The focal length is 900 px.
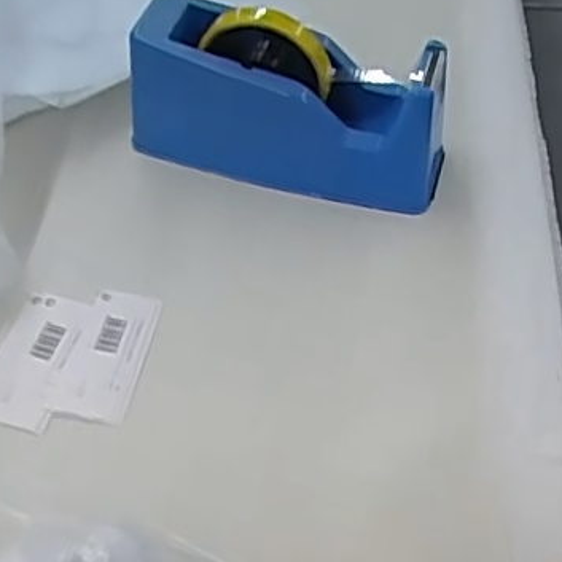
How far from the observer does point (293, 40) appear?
1.743 feet

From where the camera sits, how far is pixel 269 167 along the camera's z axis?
58.3 centimetres

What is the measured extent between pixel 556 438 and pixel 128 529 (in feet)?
0.756

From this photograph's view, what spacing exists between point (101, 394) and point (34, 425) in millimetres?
38

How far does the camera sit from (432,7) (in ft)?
4.387

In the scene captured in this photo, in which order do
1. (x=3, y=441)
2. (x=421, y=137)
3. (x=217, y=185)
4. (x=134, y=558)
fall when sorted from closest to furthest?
(x=134, y=558)
(x=3, y=441)
(x=421, y=137)
(x=217, y=185)

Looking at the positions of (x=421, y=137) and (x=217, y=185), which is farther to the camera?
(x=217, y=185)

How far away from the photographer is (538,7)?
209.9 centimetres

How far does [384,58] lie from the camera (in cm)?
149.6

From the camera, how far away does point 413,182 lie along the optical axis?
56.7cm

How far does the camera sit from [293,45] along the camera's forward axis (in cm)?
53.7

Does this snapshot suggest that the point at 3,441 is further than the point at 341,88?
No

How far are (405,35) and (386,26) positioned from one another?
0.036 meters

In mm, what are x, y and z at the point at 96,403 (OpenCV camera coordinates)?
(-99, 65, 491)

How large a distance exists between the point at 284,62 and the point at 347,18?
0.922 m

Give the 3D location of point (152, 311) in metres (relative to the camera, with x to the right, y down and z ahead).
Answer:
(-0.075, 0.017, 0.528)

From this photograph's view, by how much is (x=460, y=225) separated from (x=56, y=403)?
27.2cm

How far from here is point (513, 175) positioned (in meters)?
0.603

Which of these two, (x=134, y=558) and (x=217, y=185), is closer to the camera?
(x=134, y=558)

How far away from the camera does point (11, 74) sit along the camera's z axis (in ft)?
1.874

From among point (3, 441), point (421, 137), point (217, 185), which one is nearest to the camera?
point (3, 441)

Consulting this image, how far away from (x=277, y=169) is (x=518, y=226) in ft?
0.522

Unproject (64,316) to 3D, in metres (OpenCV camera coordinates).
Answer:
(-0.126, 0.020, 0.530)
